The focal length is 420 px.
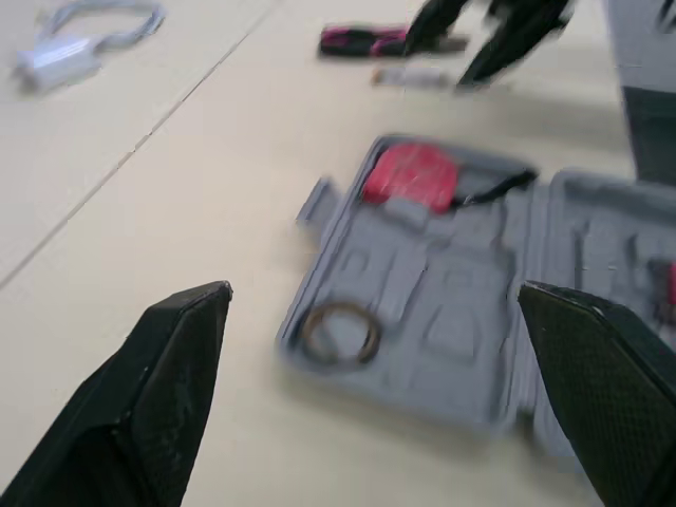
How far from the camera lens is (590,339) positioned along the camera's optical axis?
0.242 ft

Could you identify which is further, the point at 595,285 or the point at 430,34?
the point at 430,34

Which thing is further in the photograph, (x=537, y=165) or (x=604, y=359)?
(x=537, y=165)

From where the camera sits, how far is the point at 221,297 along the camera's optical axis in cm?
9.6

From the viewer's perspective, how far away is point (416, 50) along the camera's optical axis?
0.281m

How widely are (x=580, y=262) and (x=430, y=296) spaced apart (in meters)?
0.091

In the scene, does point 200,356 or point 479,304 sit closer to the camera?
point 200,356

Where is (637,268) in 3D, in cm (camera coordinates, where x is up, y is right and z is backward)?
(-0.8, 17.5, -24.5)

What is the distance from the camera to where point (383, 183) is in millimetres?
279

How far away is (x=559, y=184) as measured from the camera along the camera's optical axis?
0.277 meters

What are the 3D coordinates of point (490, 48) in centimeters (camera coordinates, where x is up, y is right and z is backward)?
(12.9, 9.3, -25.7)

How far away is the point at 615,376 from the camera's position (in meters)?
0.068

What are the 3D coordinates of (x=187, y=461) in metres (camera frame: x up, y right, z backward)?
(-0.036, -0.027, -0.072)

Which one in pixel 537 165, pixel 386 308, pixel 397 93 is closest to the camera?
pixel 386 308

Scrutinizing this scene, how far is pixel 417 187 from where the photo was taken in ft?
0.909

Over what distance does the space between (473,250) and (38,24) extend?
22.54 inches

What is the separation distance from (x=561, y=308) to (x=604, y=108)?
0.373 metres

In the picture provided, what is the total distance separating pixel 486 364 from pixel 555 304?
0.460 feet

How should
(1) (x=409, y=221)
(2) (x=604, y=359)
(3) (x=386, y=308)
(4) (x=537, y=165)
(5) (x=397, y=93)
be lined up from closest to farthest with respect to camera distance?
(2) (x=604, y=359)
(3) (x=386, y=308)
(1) (x=409, y=221)
(4) (x=537, y=165)
(5) (x=397, y=93)

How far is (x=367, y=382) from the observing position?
199 mm

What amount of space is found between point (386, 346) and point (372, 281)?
42 millimetres

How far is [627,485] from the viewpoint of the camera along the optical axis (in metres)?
0.065

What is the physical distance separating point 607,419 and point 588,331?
0.015 m
